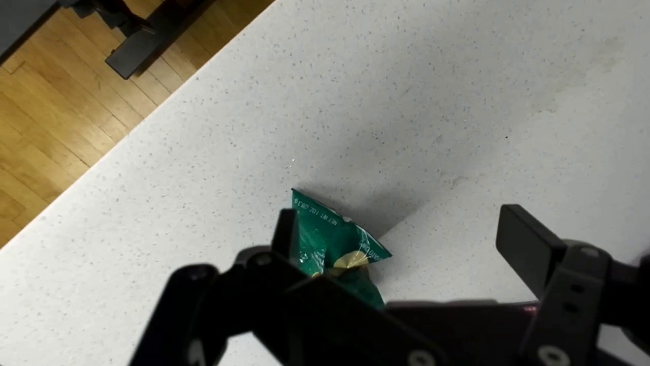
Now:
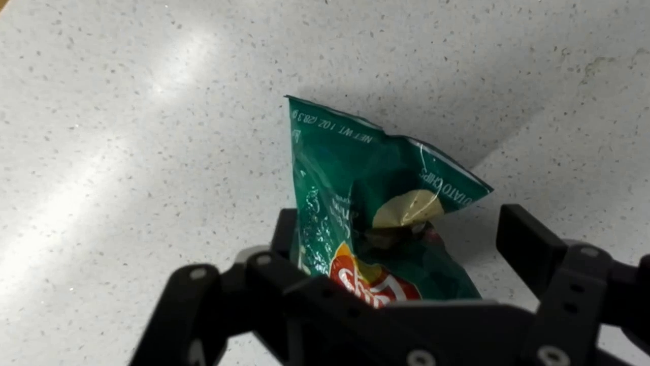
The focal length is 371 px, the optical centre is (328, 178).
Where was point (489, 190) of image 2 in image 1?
[390, 255]
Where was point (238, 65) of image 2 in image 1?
[265, 168]
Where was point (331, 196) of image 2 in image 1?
[314, 251]
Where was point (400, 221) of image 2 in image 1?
[347, 265]
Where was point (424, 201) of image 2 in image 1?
[360, 256]
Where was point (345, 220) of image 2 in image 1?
[320, 264]
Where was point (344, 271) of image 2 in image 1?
hidden
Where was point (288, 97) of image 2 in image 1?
[292, 190]
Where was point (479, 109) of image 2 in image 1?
[395, 199]
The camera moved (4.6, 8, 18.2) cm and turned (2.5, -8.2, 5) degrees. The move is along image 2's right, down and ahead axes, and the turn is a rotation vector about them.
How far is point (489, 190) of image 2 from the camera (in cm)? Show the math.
In image 1: (390, 255)
Lens distortion: small
Corrected for the turn = (390, 255) rotated by (-2.5, 8.2, -5) degrees = (455, 267)
Parallax in y = 267 - 190 = 77 px
Pixels from centre = 267 - 178 = 89 px
Depth = (focal length · move down - pixels from centre · move ahead) / parallax = (371 · 8 - 89 · 18.2) / 77 = (2968 - 1619.8) / 77 = 1348.2 / 77 = 17.5 cm
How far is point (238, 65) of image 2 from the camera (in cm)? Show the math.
In image 1: (265, 168)
Lens distortion: small
Corrected for the turn = (265, 168) rotated by (-2.5, 8.2, -5) degrees = (319, 187)
Parallax in y = 187 - 65 = 122 px
Pixels from centre = 187 - 178 = 9 px
Depth = (focal length · move down - pixels from centre · move ahead) / parallax = (371 · 8 - 9 · 18.2) / 122 = (2968 - 163.8) / 122 = 2804.2 / 122 = 23.0 cm
